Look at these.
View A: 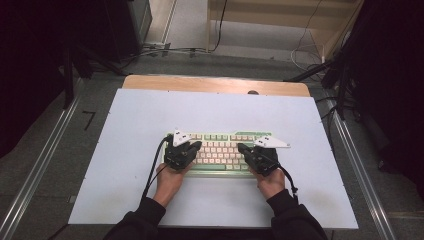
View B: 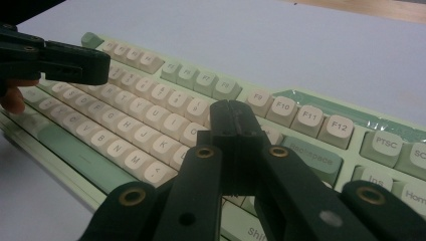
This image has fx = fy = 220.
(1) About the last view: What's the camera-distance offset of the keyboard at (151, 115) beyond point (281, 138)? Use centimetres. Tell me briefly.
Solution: Depth difference is 2.7 cm.
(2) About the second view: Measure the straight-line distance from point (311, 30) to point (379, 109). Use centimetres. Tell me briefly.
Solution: ~13.1 cm
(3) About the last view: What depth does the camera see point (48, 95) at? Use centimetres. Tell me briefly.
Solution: Roughly 20.2 cm.
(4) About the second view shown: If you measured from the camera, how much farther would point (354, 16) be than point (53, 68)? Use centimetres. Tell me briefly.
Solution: The gap is 13.2 cm.
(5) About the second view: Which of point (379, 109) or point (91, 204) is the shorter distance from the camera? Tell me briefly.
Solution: Point (91, 204), by the look of it.
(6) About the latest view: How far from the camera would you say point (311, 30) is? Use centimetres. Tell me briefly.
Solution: The depth is 26.7 cm.
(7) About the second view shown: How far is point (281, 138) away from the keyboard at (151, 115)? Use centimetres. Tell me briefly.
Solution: That's roughly 9.8 cm.
